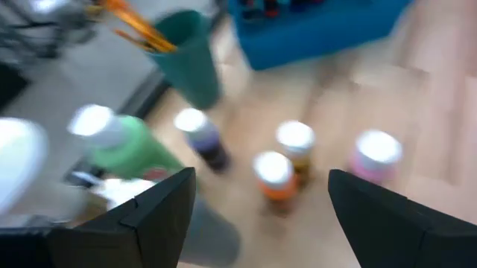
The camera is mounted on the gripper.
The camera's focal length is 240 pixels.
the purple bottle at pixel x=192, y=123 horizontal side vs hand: left
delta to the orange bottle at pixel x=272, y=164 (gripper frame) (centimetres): 1.5 to the right, 3.3 down, 8.0 forward
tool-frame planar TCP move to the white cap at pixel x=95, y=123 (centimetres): 11.6 to the left, 0.5 up
